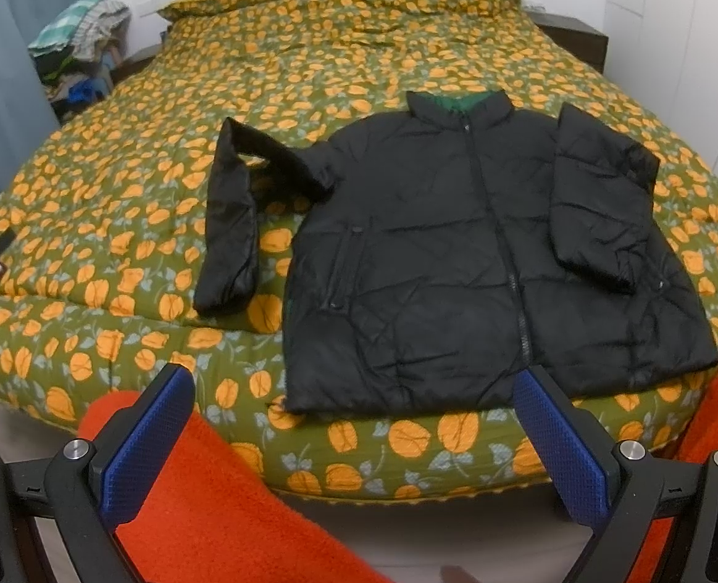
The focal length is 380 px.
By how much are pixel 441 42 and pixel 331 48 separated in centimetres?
37.4

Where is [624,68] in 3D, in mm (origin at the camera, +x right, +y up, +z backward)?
(1484, 1185, -1452)

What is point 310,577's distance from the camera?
0.214m

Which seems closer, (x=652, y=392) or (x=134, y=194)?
(x=652, y=392)

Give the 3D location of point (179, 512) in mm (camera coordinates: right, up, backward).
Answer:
(-130, -166, -225)

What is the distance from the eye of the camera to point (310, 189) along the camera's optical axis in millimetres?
540

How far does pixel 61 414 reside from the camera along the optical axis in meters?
0.362

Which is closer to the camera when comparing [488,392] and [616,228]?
[488,392]

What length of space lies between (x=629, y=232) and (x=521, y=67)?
766mm

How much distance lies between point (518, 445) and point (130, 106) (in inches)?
52.54

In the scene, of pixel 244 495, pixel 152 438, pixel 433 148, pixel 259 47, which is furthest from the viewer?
pixel 259 47

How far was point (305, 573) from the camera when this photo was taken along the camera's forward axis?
0.708 ft

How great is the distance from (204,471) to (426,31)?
4.805 ft

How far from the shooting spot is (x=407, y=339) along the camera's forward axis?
0.362 metres

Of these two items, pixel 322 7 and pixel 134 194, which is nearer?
pixel 134 194

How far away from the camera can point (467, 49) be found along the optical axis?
3.332 ft

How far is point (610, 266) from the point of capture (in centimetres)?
36.7

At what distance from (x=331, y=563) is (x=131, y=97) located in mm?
1403

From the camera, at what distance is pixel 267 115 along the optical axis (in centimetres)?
77.5

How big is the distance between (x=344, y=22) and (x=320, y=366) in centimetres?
141.5

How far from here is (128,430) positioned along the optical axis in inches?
3.10

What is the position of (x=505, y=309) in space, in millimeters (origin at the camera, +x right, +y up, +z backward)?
(147, -20, -366)

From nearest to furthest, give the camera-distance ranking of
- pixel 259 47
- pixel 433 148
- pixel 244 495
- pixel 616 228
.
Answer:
pixel 244 495 < pixel 616 228 < pixel 433 148 < pixel 259 47
